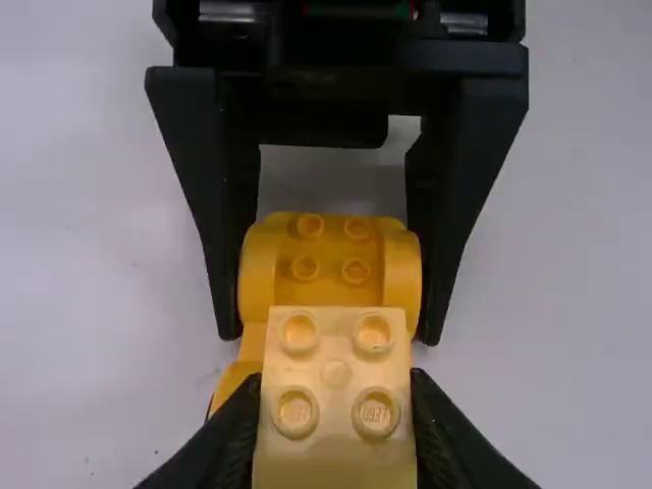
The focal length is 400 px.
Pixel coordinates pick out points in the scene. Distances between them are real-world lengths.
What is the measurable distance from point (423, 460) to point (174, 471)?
1.79 inches

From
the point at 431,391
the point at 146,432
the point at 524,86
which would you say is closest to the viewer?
the point at 431,391

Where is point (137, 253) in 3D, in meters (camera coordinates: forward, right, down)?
(0.158, -0.079, 0.002)

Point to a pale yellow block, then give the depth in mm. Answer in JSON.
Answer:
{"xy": [335, 376], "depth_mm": 83}

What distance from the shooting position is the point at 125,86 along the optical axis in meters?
0.206

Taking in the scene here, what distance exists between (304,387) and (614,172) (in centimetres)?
17.7

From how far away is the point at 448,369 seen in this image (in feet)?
0.445

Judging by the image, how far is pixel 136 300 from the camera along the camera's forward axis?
0.148 meters

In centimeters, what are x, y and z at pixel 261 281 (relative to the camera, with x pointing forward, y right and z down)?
(11.8, -2.2, 1.0)

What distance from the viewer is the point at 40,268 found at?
0.154 m

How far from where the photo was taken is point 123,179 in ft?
0.576

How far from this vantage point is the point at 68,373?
134 millimetres

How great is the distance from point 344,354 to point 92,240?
128 millimetres

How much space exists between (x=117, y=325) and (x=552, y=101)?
0.224 metres

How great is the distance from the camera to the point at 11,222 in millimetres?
164

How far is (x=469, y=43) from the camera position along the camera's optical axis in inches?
3.99

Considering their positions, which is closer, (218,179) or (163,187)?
(218,179)

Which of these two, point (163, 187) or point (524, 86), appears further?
point (163, 187)
